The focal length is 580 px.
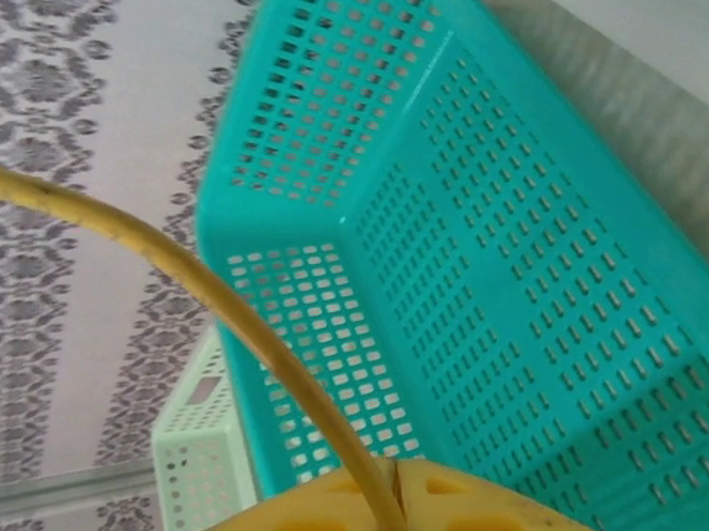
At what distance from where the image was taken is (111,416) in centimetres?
72.3

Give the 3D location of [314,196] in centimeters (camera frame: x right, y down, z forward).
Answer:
(-2.8, -5.0, 42.0)

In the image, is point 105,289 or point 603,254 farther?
point 105,289

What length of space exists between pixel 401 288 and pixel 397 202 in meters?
0.057

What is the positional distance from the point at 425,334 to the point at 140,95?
247mm

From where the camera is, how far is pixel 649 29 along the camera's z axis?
0.129 m

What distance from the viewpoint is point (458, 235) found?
1.093 ft

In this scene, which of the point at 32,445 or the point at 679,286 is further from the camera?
the point at 32,445

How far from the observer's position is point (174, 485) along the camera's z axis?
0.604 m

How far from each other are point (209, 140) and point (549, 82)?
1.087ft

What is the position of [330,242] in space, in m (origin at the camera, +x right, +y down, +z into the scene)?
(-0.017, -0.017, 0.432)

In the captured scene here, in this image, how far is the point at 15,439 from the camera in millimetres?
687

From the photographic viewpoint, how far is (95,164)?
0.425 metres

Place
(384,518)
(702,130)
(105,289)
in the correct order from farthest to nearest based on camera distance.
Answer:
(105,289)
(702,130)
(384,518)

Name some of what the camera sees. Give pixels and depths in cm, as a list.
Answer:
- yellow length (242, 327): 6.6 cm

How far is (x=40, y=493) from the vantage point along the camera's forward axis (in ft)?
2.571

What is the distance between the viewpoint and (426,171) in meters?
0.358

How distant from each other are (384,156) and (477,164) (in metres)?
0.091
